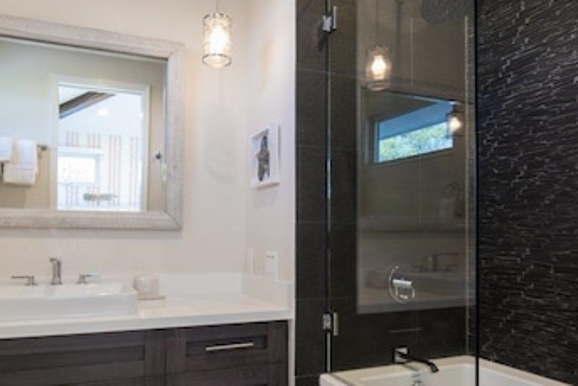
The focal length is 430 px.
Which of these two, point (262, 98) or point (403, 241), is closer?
point (403, 241)

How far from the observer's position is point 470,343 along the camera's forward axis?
2.09m

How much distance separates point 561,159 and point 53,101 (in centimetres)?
236

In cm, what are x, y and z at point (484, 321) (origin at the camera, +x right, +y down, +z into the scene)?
(94, 65, 218)

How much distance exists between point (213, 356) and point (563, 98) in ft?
5.96

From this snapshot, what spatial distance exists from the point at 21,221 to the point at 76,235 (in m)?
0.27

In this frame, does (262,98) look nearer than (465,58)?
No

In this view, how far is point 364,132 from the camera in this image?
2.08m

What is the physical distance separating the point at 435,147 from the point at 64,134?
1825 mm

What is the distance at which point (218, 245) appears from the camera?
8.02ft

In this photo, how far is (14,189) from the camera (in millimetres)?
1994

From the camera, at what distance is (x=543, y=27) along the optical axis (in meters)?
2.02

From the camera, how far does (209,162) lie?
2.47 metres

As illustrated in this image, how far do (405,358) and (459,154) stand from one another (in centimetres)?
95

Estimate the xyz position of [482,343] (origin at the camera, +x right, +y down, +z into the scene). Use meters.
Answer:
(0.93, 0.75, 2.15)

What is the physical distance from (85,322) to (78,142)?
3.30ft

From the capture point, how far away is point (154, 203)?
2.29m

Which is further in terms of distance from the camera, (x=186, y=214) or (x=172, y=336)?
(x=186, y=214)

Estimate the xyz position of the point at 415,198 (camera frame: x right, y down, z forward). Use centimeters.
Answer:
(56, 4, 205)

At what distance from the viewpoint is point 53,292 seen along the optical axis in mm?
1904

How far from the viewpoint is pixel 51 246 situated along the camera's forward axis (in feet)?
6.70
